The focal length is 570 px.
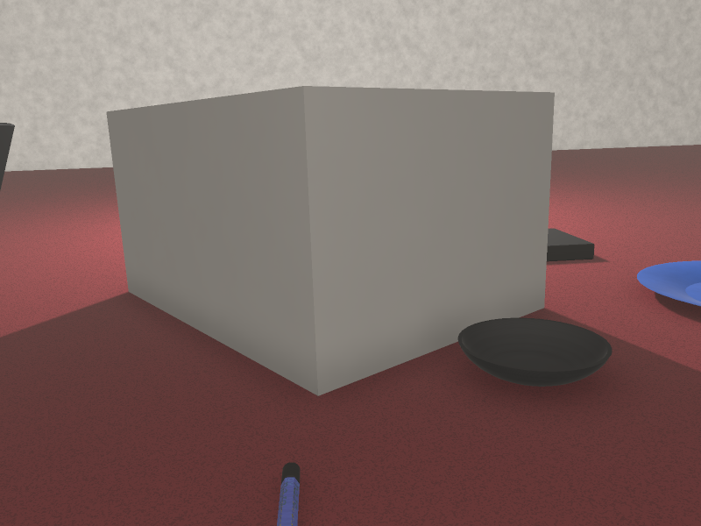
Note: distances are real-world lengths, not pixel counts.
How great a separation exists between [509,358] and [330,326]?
15.6 cm

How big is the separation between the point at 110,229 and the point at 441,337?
0.930 metres

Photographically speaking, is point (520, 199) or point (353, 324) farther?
point (520, 199)

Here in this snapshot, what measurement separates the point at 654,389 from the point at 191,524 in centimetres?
33.0

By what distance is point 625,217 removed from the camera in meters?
1.154

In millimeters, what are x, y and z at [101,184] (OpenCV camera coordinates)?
(-1018, -320, 2348)

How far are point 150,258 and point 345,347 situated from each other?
0.314m

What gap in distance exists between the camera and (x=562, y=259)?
814 mm

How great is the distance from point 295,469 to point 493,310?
296 millimetres

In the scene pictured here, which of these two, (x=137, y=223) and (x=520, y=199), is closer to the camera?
(x=520, y=199)

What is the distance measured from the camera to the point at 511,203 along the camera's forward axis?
54.4 centimetres

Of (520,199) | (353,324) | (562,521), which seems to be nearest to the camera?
(562,521)

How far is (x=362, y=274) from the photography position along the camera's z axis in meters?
0.435

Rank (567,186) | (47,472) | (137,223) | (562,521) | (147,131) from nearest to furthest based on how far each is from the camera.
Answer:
(562,521) < (47,472) < (147,131) < (137,223) < (567,186)

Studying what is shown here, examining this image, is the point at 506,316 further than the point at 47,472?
Yes

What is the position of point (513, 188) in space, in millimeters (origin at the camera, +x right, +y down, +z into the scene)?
(154, -70, 543)

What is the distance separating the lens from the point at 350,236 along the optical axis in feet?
1.382

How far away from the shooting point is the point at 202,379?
46.1cm

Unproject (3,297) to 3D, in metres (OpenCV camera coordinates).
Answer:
(-0.434, 0.043, 0.717)

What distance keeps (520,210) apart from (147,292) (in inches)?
16.78

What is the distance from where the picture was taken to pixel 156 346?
53.5 cm

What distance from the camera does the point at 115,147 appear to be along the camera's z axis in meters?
0.674

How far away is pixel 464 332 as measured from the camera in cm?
47.5
